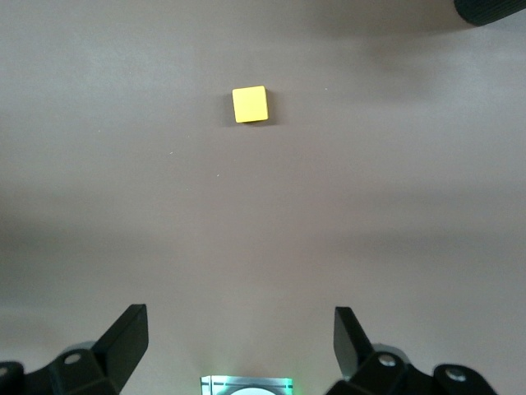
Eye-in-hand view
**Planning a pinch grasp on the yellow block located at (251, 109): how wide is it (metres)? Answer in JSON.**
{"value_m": 0.050}

